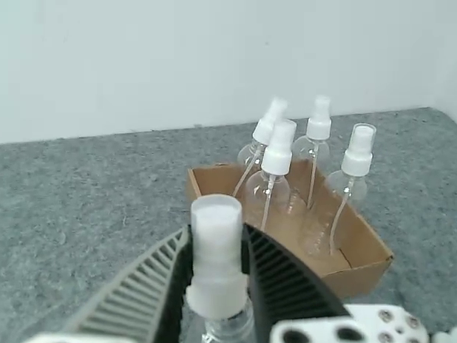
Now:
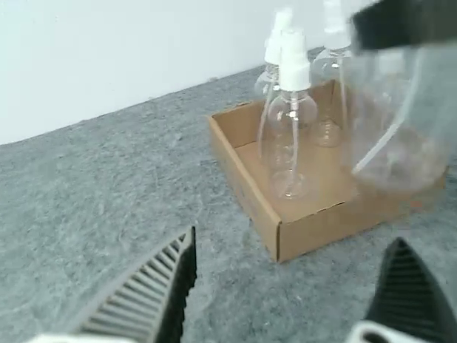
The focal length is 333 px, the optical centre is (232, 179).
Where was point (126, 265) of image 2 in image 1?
[80, 302]
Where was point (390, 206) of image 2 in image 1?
[337, 290]
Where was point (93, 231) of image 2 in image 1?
[49, 261]
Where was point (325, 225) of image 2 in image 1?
hidden
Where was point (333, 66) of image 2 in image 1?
[309, 152]
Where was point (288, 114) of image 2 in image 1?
[264, 191]
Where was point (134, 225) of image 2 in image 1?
[94, 262]
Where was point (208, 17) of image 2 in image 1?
[206, 72]
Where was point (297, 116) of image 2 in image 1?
[271, 194]
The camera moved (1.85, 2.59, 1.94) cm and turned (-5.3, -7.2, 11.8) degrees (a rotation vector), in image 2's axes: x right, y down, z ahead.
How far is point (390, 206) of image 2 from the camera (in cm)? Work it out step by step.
In image 1: (337, 290)
Lens distortion: small
With the camera's turn undone = (337, 290) rotated by (5.3, 7.2, -11.8) degrees = (400, 233)
Disparity in y = 233 - 206 = 27 px
Pixels from centre = 233 - 179 = 54 px
Depth = (focal length * move down - pixels from centre * move ahead) / disparity = (333 * 2.59 - 54 * 1.94) / 27 = (862.47 - 104.76) / 27 = 757.71 / 27 = 28.1 cm
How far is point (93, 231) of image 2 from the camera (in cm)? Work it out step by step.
In image 1: (49, 261)
Lens distortion: small
With the camera's turn undone = (49, 261) rotated by (5.3, 7.2, -11.8) degrees = (119, 254)
Disparity in x = 119 - 93 = 26 px
Pixels from centre = 119 - 232 = -113 px
Depth = (focal length * move right - pixels from centre * move ahead) / disparity = (333 * 1.85 - (-113) * 1.94) / 26 = (616.05 - (-219.22)) / 26 = 835.27 / 26 = 32.1 cm
